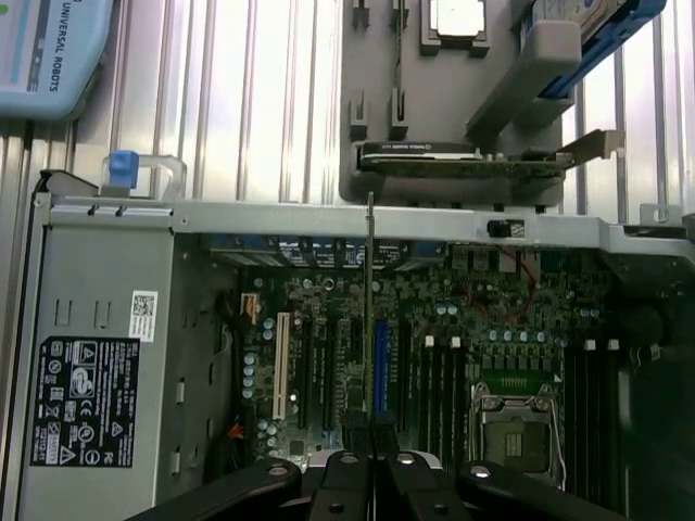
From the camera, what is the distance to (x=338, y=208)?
0.717 ft

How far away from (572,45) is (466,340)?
0.712 ft

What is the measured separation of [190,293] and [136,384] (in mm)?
58

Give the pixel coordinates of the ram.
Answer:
(369, 282)

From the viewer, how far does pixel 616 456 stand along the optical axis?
13.98 inches

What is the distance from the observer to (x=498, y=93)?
321mm

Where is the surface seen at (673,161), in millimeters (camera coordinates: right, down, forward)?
(314, -100, 405)

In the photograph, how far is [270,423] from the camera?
350 millimetres

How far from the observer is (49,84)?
13.96 inches

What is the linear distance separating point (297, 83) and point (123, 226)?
246mm

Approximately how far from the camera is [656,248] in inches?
9.37

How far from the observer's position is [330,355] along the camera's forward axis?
0.353 m

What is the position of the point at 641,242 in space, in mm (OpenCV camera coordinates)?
(166, -13, 238)

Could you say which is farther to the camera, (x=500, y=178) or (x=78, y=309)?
(x=500, y=178)

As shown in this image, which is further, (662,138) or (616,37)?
(662,138)

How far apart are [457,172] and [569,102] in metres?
0.119

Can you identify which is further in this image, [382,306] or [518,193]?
[518,193]

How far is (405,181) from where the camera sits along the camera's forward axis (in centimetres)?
38.9
